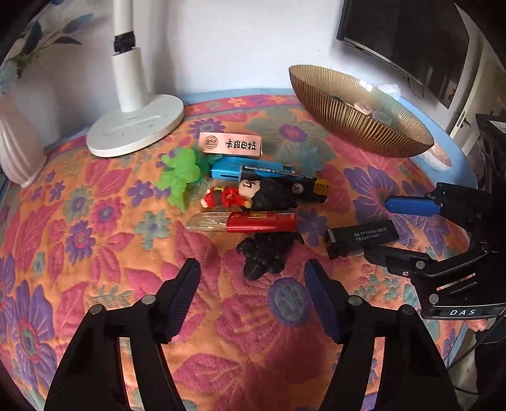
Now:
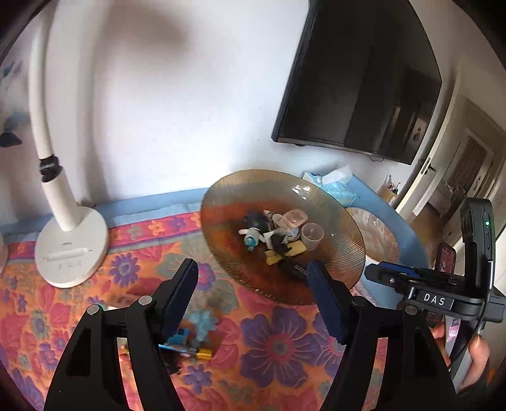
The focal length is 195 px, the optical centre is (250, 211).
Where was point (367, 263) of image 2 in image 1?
[429, 159]
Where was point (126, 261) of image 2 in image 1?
[207, 124]
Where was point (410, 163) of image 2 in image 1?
[447, 108]
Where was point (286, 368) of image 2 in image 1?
[395, 221]
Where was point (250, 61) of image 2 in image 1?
out of view
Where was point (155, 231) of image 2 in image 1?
[236, 104]
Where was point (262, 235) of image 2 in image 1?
hidden
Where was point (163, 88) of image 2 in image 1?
out of view
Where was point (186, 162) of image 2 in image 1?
[257, 60]
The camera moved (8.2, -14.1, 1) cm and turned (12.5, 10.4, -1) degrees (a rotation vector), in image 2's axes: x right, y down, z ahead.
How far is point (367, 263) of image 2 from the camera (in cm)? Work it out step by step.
In image 1: (429, 159)
Lens distortion: too large to triangulate
Depth by eye ≈ 33.0 cm
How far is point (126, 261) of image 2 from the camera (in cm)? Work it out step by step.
In image 1: (207, 124)
Lens distortion: too large to triangulate
Depth by eye ≈ 23.7 cm
